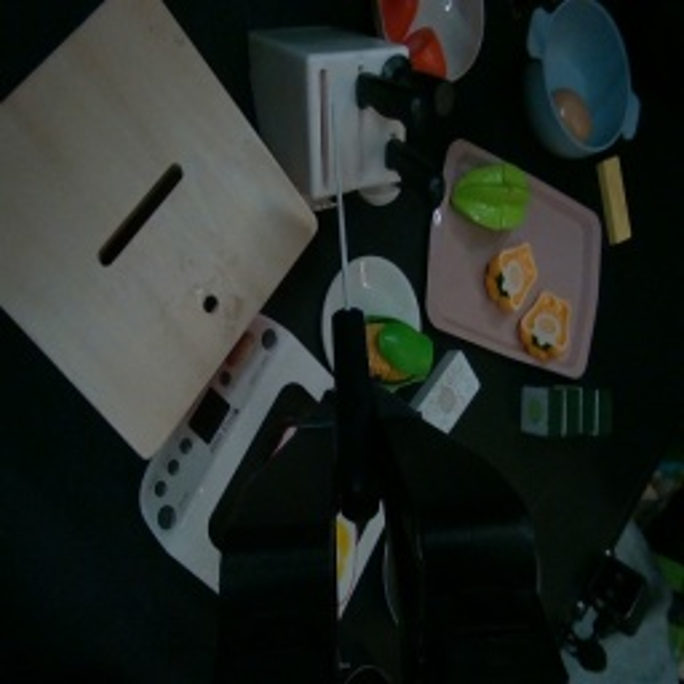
What's the distance from my viewpoint to the spot at pixel <22, 549>?
Answer:
Looks like 305 millimeters.
What's the distance from my viewpoint to the spot at pixel <265, 212>?
Answer:
Looks like 254 millimeters.
What's the distance from my viewpoint to the spot at pixel <554, 543>?
Answer:
Looks like 470 millimeters.
What's the distance from my viewpoint to the spot at pixel <362, 239>?
Answer:
Looks like 395 millimeters.
What's the distance from my viewpoint to the spot at pixel <647, 244>?
Answer:
Looks like 517 millimeters.
What's the distance from my viewpoint to the spot at pixel <364, 279>?
Answer:
Looks like 388 millimeters.
From where this photo was taken, how far away is the spot at pixel <458, 244>?
Answer:
The spot at pixel <458, 244> sits about 426 millimeters away.
